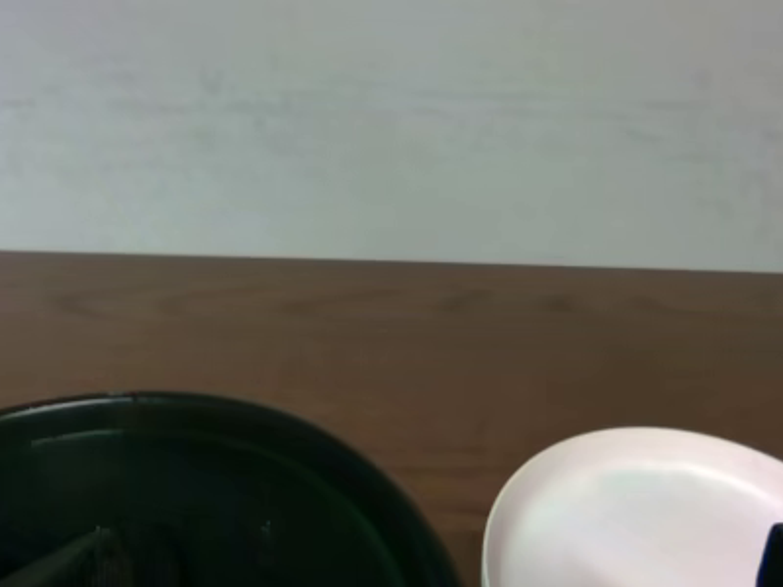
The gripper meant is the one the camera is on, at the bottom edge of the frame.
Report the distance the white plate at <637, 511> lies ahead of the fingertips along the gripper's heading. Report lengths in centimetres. Ignoring sideways offset, the white plate at <637, 511> is ahead of the fingertips along the gripper's axis by 19.2 centimetres.
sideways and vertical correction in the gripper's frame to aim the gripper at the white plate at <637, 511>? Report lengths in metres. The in-plane displacement from the gripper axis to the white plate at <637, 511> amounts to 0.104 metres to the right and 0.141 metres down.
